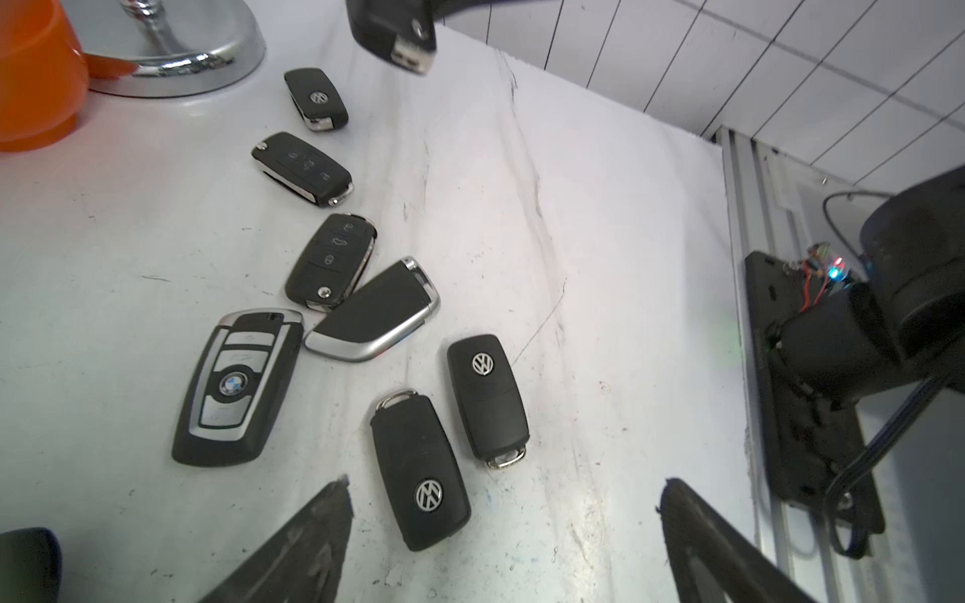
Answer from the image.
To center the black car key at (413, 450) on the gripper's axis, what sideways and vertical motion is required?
41 mm to the left, 44 mm down
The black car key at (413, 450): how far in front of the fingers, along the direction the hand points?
about 52 mm
